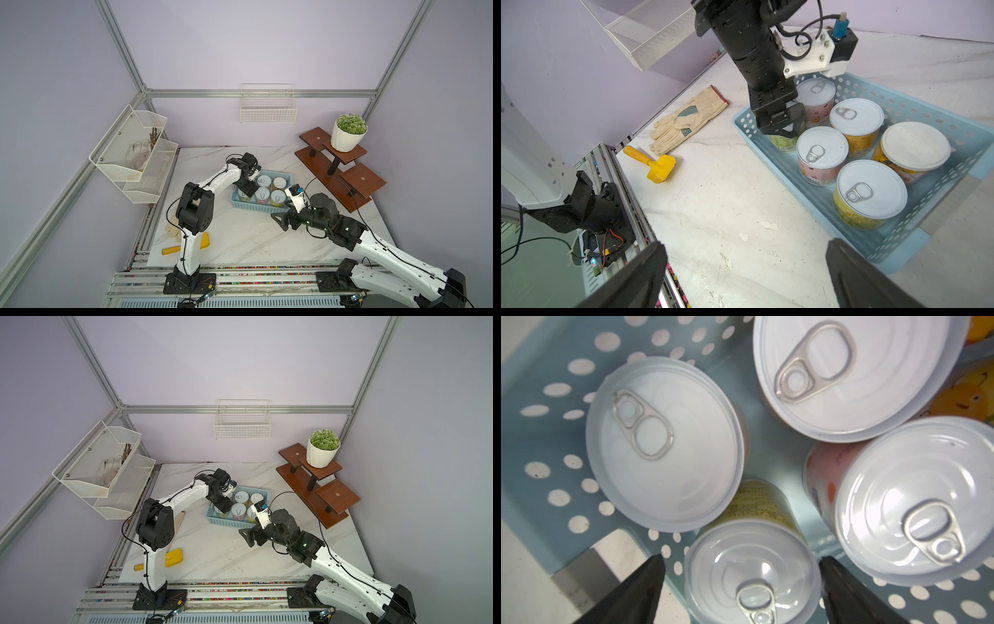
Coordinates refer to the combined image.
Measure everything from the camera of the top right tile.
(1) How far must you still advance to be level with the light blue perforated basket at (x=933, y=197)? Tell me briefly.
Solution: Approx. 10.2 centimetres.
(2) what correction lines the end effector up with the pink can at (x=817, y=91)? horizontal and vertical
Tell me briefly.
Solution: Jog 13.8 centimetres to the right and 3.5 centimetres up.
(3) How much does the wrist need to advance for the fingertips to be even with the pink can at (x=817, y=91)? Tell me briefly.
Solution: 28.6 centimetres more.
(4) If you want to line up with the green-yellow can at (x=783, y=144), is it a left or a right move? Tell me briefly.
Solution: Right, no doubt.
